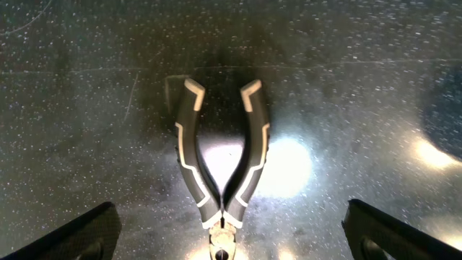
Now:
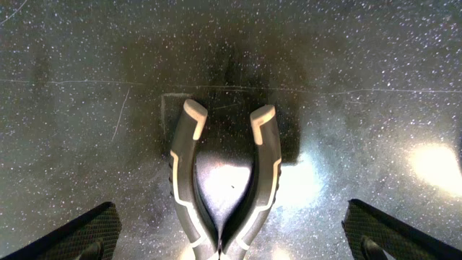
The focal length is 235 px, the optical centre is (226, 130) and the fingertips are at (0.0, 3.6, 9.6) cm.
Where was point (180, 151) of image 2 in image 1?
[184, 121]
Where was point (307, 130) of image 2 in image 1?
[290, 100]
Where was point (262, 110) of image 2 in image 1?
[250, 83]
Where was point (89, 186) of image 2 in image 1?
[106, 161]
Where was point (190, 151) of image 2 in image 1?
[192, 121]
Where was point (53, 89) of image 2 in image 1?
[73, 77]
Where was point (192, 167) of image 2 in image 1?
[195, 135]
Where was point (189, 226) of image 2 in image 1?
[195, 188]
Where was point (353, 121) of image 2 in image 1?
[328, 90]
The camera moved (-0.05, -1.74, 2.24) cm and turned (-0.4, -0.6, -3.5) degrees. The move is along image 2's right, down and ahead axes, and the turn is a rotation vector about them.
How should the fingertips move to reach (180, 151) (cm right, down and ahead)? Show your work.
Same point in image 1: (184, 121)
Lens distortion: small
With the camera's turn undone = (184, 121) rotated by (0.4, 0.6, 3.5) degrees = (187, 117)
Parallax in y = 117 − 151 = -34 px
Pixels from centre = 117 − 130 = -13 px
Depth = (focal length × move down − pixels from centre × move ahead) / parallax = (235 × (-1.74) − (-13) × 2.24) / (-34) = (-408.9 − (-29.12)) / (-34) = -379.78 / (-34) = 11.2 cm
Right of the camera = (x − centre x) × depth / focal length = (180 − 226) × 11.2 / 235 = -2.2 cm
Down from the camera = (y − centre y) × depth / focal length = (151 − 130) × 11.2 / 235 = 1.0 cm
From the fingertips = (right, down, depth) − fingertips = (-2.2, 1.0, 11.2) − (0.0, 3.6, 9.6) = (-2.2, -2.6, 1.6) cm
Between the fingers? no
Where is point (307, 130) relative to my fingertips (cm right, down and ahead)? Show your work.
Same point in image 1: (290, 100)
Lens distortion: small
With the camera's turn undone = (290, 100) rotated by (0.4, 0.6, 3.5) degrees = (294, 102)
Parallax in y = 102 − 130 = -28 px
Pixels from centre = 102 − 130 = -28 px
Depth = (focal length × move down − pixels from centre × move ahead) / parallax = (235 × (-1.74) − (-28) × 2.24) / (-28) = (-408.9 − (-62.72)) / (-28) = -346.18 / (-28) = 12.4 cm
Right of the camera = (x − centre x) × depth / focal length = (307 − 226) × 12.4 / 235 = 4.3 cm
Down from the camera = (y − centre y) × depth / focal length = (130 − 130) × 12.4 / 235 = 0.0 cm
From the fingertips = (right, down, depth) − fingertips = (4.3, 0.0, 12.4) − (0.0, 3.6, 9.6) = (4.3, -3.6, 2.8) cm
Between the fingers? no
